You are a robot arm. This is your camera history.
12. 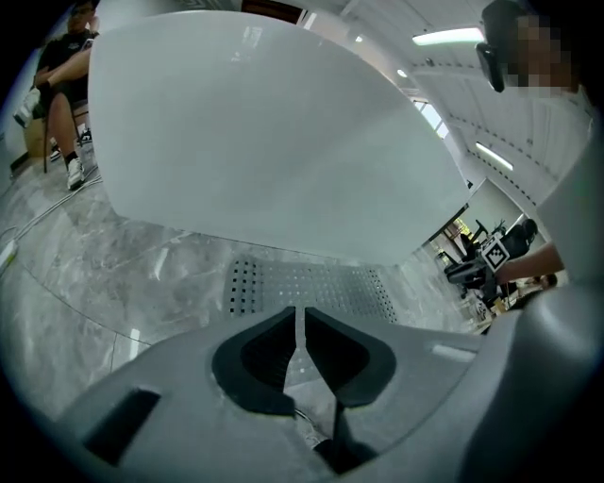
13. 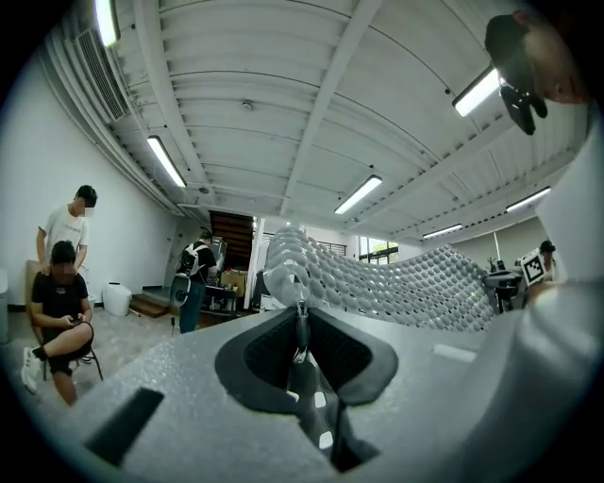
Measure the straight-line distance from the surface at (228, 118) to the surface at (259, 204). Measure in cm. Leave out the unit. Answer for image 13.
213
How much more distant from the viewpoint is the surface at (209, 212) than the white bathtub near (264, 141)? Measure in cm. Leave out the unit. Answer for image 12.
11
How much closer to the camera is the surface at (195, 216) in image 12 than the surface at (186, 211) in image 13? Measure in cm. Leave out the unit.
281
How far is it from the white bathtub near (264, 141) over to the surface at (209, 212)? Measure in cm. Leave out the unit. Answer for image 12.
26
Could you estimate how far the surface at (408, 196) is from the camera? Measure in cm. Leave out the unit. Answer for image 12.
41
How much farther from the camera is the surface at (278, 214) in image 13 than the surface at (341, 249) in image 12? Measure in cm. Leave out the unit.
285
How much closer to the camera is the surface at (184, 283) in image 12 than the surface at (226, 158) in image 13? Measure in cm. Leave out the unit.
163
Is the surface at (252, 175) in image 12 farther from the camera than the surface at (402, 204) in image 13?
no
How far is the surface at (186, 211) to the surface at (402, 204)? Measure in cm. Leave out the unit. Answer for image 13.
532
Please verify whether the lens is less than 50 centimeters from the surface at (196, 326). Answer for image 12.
yes
